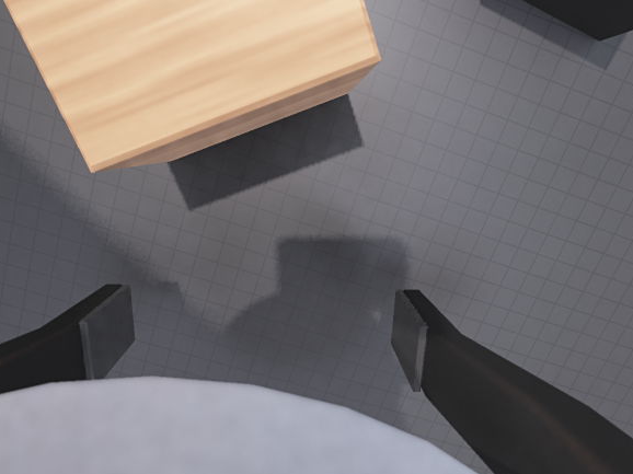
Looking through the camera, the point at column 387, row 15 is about 132 mm away.
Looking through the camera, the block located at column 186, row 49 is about 78 mm away.
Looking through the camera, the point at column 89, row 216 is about 145 mm away.
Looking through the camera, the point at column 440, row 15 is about 133 mm away.
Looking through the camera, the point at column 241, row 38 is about 78 mm away.
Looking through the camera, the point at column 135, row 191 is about 143 mm away.
